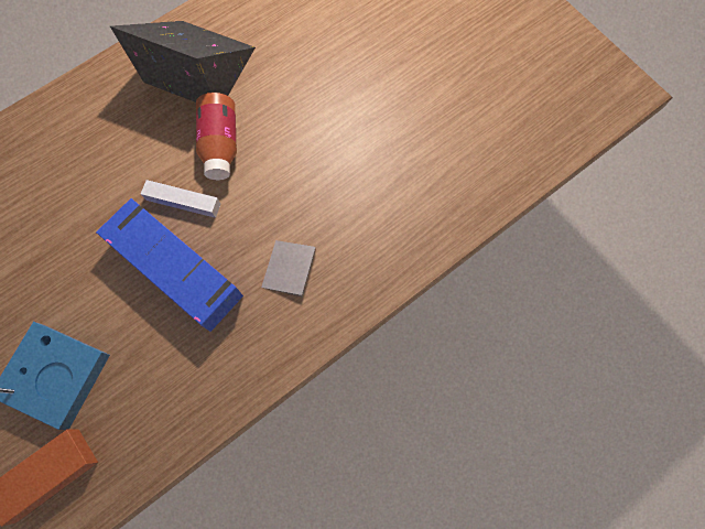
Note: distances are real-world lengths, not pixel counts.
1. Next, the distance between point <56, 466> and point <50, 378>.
9.4 cm
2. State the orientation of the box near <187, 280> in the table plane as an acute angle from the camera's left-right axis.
40°
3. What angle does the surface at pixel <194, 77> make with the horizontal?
90°
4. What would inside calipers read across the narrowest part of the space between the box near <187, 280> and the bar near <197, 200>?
1.5 cm
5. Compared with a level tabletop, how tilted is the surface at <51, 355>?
0°
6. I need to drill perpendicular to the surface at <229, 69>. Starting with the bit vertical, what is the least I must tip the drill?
90°
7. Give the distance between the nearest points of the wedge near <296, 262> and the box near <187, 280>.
2.3 cm
